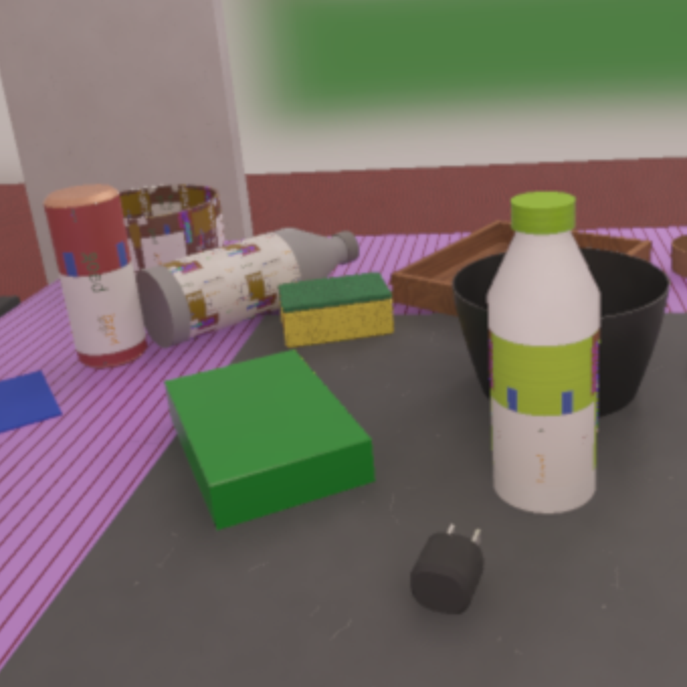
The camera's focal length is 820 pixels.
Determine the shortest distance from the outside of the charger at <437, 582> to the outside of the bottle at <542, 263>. 44 millimeters
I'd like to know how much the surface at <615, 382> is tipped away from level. 75°
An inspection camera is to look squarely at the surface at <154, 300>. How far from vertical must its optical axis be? 89°
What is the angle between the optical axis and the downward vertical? 66°
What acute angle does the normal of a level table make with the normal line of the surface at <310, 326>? 90°
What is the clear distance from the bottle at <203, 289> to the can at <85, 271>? 7 millimeters
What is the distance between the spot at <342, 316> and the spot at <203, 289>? 112 millimeters
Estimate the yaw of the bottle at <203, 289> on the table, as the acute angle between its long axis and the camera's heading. 54°
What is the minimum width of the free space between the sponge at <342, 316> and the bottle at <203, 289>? 10 millimeters
